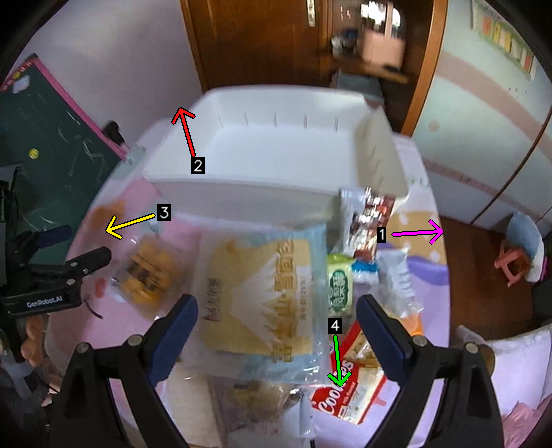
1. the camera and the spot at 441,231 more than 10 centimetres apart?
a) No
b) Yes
b
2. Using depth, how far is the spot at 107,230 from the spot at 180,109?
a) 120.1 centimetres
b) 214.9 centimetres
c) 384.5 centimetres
a
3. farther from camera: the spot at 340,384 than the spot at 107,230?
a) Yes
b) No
b
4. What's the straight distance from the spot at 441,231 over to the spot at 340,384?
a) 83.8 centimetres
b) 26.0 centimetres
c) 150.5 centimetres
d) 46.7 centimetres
b
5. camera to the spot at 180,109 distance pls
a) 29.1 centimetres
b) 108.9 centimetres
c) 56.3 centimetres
b
